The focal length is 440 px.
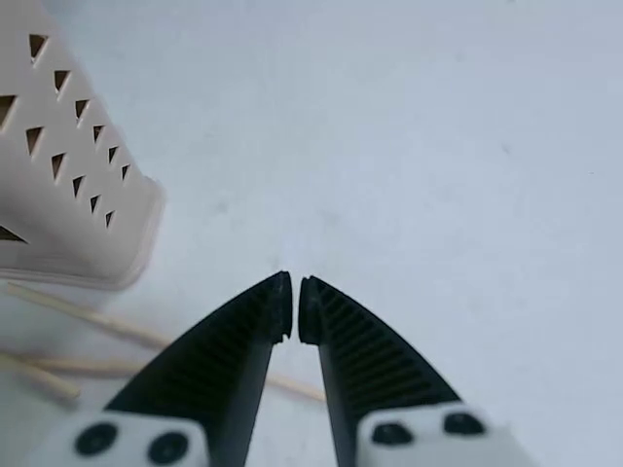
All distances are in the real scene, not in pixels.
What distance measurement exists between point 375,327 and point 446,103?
256 mm

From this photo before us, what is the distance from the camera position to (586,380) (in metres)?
0.24

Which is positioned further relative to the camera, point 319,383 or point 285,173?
point 285,173

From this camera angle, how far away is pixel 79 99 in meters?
0.18

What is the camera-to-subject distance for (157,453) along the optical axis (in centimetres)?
7.0

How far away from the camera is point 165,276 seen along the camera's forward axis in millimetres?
265

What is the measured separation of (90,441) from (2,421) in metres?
0.21

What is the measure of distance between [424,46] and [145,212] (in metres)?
0.25

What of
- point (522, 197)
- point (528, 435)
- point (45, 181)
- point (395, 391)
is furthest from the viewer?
point (522, 197)

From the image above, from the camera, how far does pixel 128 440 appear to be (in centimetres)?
7.2

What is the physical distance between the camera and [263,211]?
285mm

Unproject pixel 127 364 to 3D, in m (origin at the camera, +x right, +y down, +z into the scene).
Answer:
(-0.106, 0.072, 0.242)

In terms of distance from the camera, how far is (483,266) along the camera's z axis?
26.8 cm

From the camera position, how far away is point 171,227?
0.28m

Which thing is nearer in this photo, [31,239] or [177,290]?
[31,239]

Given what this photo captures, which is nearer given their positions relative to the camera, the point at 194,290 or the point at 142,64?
the point at 194,290

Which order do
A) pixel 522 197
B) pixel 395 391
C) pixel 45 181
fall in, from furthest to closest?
1. pixel 522 197
2. pixel 45 181
3. pixel 395 391

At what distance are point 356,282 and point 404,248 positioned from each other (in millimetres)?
38

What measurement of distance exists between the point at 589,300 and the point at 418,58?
21.2 cm

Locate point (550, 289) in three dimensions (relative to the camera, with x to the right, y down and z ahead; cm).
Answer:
(13.6, 3.3, 26.1)

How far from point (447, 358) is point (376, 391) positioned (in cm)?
16.9

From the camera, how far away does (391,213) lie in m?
0.28

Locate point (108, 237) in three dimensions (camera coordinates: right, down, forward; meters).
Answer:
(-0.108, 0.002, 0.224)
